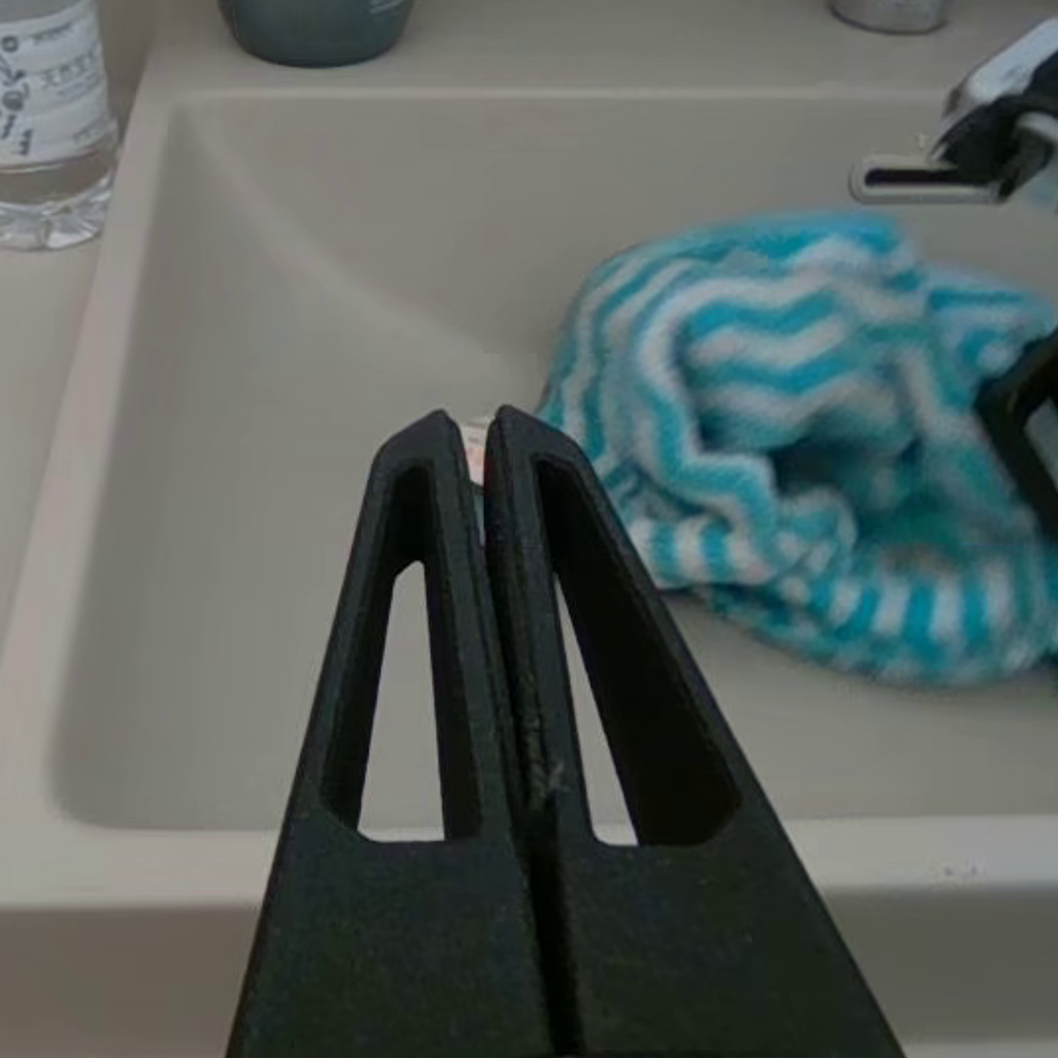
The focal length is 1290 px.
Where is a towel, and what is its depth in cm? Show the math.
Position in the image: (792, 437)
Edge pixels: (802, 656), (985, 280)
Span in the image = sqrt((985 - 802)^2 + (656 - 280)^2) = 418 px
Physical span ≈ 12.8 cm
Depth = focal length * physical span / span in the image = 1290 * 12.8 / 418 = 39.5 cm
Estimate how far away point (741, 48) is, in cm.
49.1
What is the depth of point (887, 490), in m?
0.384
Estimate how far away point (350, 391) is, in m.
0.471
